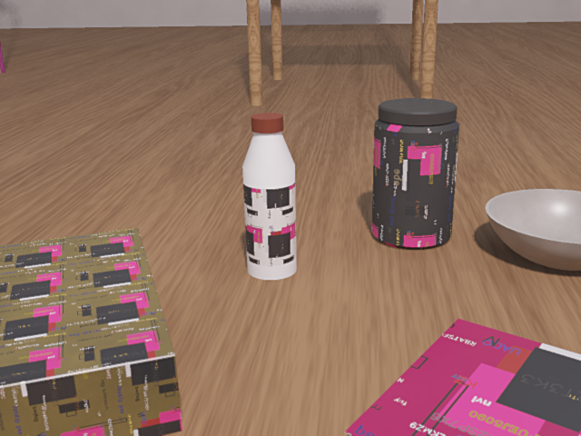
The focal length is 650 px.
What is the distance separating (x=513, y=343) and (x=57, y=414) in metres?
0.32

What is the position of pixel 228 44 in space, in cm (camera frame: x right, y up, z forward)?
(-26.7, 74.7, 281.2)

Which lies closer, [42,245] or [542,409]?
[542,409]

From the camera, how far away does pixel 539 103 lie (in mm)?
1443

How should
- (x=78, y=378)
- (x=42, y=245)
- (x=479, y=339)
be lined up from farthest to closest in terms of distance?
(x=42, y=245), (x=479, y=339), (x=78, y=378)

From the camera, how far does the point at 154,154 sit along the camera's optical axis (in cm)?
108.9

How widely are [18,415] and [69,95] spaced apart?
1.39 m

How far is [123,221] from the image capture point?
79.6 centimetres

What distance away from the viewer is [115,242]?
57.8 centimetres

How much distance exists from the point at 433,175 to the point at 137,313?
344 mm

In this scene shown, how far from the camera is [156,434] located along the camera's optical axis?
42.1cm

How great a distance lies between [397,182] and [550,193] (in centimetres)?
19.0

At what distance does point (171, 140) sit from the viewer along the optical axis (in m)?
1.18

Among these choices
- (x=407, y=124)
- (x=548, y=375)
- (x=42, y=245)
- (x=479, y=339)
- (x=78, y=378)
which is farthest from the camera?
(x=407, y=124)

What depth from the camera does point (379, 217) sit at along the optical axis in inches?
27.68

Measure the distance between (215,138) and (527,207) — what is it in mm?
626

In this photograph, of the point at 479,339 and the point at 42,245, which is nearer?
the point at 479,339

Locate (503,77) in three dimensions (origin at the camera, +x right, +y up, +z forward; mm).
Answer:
(583, 384, 1791)

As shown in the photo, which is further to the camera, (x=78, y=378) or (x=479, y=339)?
(x=479, y=339)

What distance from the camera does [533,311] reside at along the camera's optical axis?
22.33 inches

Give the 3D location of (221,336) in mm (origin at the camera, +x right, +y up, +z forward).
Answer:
(-56, -97, 538)

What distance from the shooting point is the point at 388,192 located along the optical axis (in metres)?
0.68

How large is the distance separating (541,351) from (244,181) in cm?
29.6
